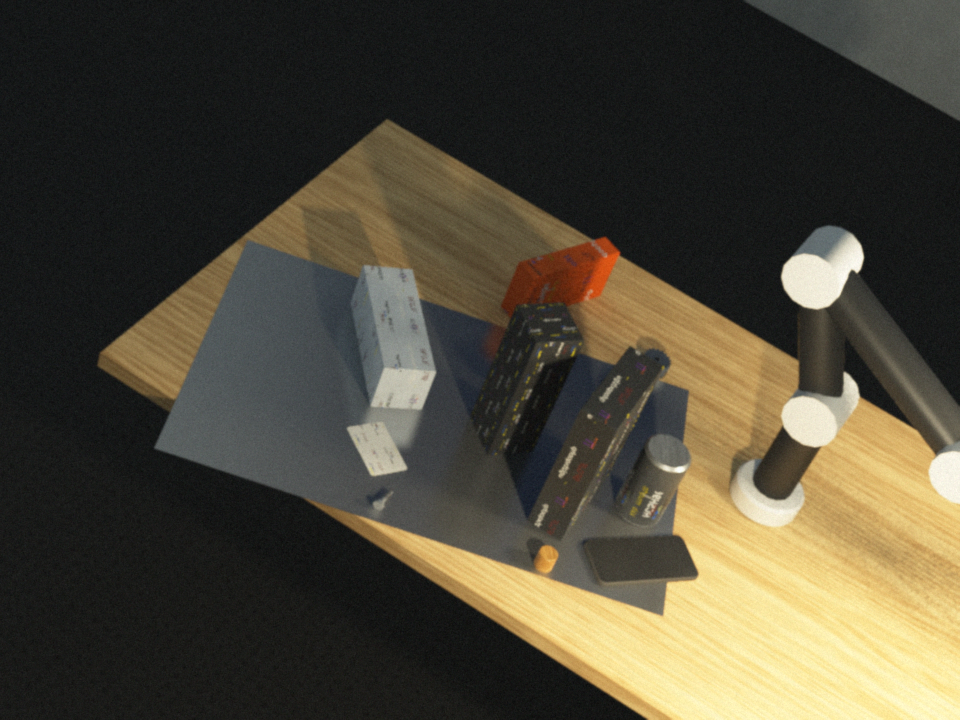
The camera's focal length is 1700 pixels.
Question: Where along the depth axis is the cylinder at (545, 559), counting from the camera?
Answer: about 2.17 metres

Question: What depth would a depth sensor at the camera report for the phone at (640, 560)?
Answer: about 2.24 metres

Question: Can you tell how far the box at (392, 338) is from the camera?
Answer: about 2.31 metres

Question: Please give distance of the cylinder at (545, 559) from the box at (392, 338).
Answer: about 0.37 metres

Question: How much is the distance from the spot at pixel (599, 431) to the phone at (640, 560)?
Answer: about 0.23 metres

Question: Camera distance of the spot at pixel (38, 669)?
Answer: about 2.66 metres

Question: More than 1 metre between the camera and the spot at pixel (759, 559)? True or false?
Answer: true

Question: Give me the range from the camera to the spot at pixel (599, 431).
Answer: about 2.11 metres

